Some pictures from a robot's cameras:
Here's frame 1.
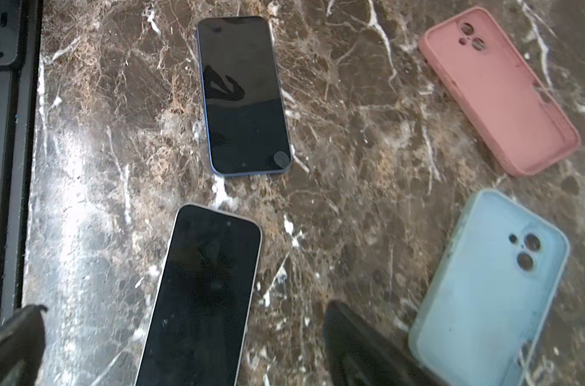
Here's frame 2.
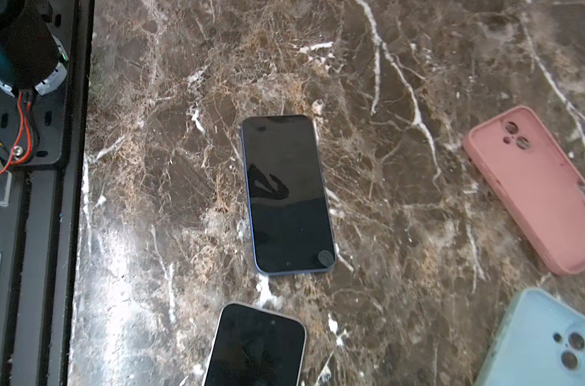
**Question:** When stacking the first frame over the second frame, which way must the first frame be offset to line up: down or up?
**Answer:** Down.

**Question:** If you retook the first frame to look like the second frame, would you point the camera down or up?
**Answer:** Up.

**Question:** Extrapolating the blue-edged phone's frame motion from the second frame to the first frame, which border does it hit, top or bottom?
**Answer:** Top.

